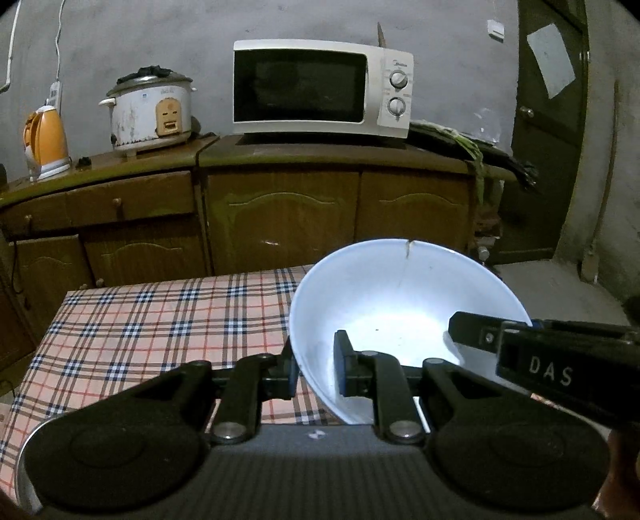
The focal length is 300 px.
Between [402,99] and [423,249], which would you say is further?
[402,99]

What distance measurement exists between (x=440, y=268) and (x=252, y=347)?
0.354 metres

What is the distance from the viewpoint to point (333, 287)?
17.1cm

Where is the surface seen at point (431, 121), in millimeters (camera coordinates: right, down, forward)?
(466, -633, 1064)

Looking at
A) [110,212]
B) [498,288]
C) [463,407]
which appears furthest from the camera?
[110,212]

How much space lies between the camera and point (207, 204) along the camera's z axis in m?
0.652

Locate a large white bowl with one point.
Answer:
(400,304)

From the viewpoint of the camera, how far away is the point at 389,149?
27.32 inches

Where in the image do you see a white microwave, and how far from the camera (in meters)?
[320, 90], 0.621 meters

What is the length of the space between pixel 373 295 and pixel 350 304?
17mm

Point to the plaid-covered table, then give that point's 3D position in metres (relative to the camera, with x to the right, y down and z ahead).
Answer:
(152, 320), at (-0.304, 0.086, 0.482)

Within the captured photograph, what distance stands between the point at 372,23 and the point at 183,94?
756 mm

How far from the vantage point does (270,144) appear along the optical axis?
26.05 inches

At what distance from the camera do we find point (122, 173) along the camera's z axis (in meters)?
0.564

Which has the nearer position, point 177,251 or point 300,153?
point 300,153

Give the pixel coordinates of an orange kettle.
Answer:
[46,138]

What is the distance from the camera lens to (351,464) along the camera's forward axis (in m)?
0.050

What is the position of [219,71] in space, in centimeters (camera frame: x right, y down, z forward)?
(-36.0, -73.2, 85.6)

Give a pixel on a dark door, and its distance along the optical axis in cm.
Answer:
(548, 140), 121.7 cm

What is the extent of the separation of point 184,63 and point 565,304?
2197 millimetres

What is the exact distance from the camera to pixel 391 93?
2.088 feet

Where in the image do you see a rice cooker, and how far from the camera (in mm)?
(150,112), 625 mm

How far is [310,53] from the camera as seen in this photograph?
0.565m
